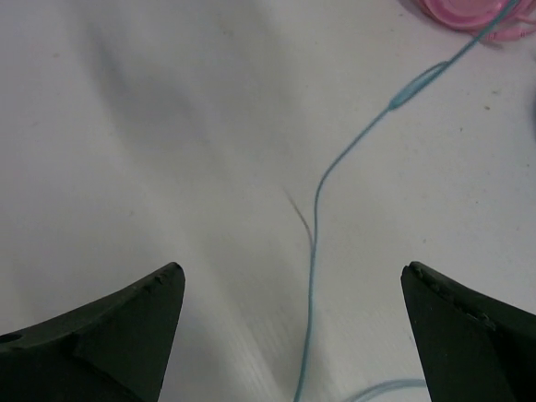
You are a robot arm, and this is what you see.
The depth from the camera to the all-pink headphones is 36.7 cm.
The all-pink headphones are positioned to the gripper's right.
